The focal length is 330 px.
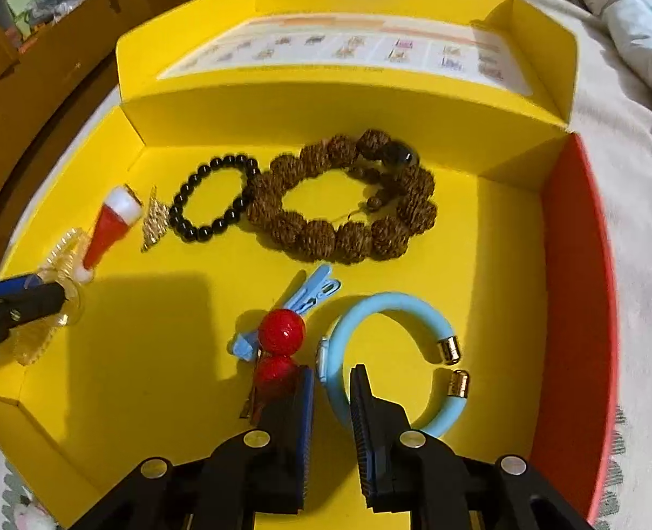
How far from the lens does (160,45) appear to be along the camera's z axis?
0.753 ft

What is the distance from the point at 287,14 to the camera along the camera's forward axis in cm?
31.3

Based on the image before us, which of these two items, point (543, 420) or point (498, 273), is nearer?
point (543, 420)

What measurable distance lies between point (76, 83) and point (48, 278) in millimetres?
880

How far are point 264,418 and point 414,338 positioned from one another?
0.081 m

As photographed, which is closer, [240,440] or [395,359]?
[240,440]

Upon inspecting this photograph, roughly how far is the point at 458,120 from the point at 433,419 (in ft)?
0.503

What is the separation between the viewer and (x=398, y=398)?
131mm

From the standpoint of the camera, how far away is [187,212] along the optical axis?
8.07 inches

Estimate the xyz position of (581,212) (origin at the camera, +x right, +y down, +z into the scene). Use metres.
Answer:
(0.119, -0.027, 0.122)

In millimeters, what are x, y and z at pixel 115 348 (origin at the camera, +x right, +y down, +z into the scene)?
(-124, 46, 163)

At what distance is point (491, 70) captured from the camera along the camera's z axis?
0.584ft

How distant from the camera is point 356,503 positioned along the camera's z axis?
0.111m

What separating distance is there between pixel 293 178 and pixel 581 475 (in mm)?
196

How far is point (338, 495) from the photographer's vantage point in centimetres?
11.3

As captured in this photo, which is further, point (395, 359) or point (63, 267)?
point (63, 267)

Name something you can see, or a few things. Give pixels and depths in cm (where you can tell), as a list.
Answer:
- light blue bangle [385,319]
- blue clip [310,291]: 14.8 cm

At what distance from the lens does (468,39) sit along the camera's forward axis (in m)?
0.225
